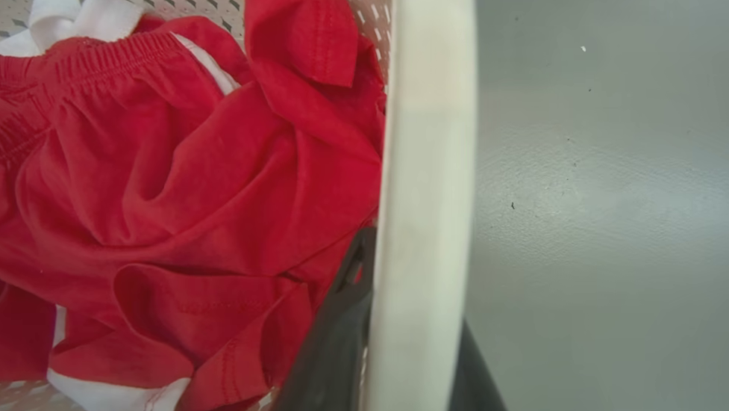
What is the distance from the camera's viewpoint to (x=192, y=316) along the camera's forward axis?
178mm

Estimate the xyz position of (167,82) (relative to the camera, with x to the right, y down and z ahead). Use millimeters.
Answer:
(-97, -61, 196)

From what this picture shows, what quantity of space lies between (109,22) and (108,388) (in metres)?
0.20

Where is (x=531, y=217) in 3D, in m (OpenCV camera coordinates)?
(0.091, 0.006, 0.190)

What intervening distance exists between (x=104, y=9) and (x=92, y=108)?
0.217 ft

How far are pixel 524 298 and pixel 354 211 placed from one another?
10.6cm

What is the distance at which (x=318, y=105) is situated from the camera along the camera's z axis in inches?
6.85

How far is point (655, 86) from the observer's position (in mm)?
172

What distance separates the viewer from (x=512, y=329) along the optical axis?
7.63 inches

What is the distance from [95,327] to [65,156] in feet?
0.29

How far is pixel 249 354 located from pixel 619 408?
0.646 feet

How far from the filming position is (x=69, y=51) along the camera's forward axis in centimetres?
20.6

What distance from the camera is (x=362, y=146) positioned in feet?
0.56

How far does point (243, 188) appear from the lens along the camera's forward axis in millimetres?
177

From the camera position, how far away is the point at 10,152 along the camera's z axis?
0.707 feet

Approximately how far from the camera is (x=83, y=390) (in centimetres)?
18.0

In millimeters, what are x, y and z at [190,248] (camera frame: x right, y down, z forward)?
(-79, 20, 176)

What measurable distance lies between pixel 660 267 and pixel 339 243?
0.550 ft
